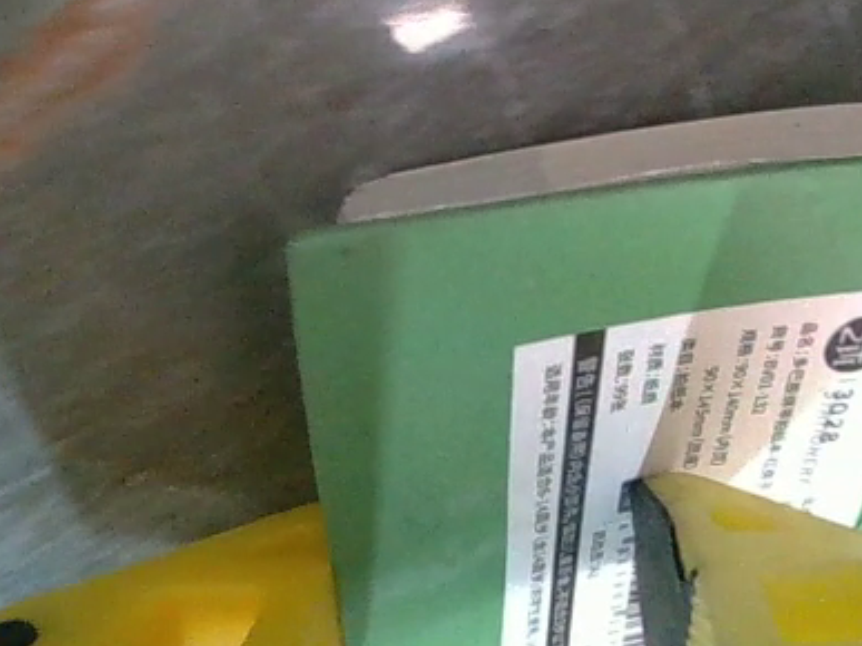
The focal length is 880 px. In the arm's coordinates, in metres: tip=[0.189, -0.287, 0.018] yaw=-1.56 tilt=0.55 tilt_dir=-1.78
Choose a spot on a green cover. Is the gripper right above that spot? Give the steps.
Green cover: at (442, 395)
Going straight down, the gripper lands at: (505, 518)
Offset right in the image ≈ -0.008 m
Offset up in the image ≈ 0.026 m
Image right, in the arm's axes = (cos(yaw), sin(yaw)) = (cos(-1.56), sin(-1.56)) = (0.011, -1.000)
Image up, in the arm's axes = (-sin(yaw), cos(yaw)) = (1.000, 0.011)
Move = offset right × image right + offset up × image up = -0.008 × (0.011, -1.000) + 0.026 × (1.000, 0.011) = (0.026, 0.008) m
Target = tip + move = (0.189, -0.287) + (0.026, 0.008) = (0.215, -0.279) m
Length of the move = √(0.026² + 0.008²) = 0.027 m
Lined up (within 0.02 m)? 0.027 ≥ 0.02, so no
